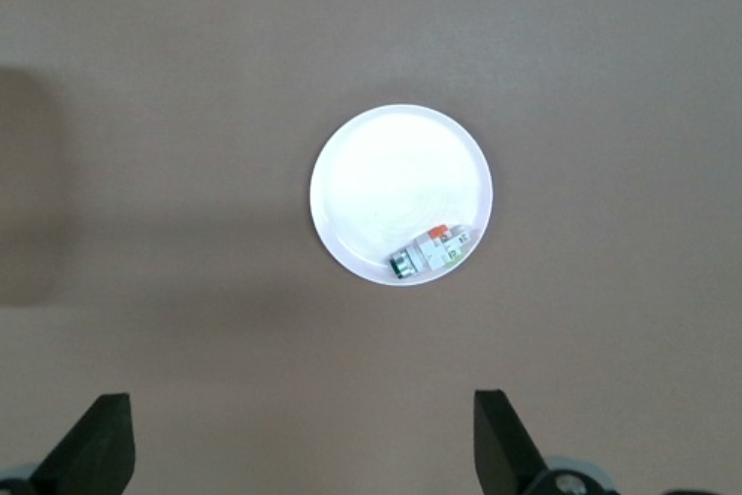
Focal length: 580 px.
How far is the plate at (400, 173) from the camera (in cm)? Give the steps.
Physical size ≈ 18.4 cm
Opposite edges: (311, 195), (492, 195)
Size in pixels = 492 − 311 = 181 px
Depth = focal length × physical size / size in pixels = 580 × 18.4 / 181 = 59.0 cm
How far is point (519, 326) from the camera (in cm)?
61.5
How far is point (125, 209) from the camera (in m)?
0.613
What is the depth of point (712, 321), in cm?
60.9
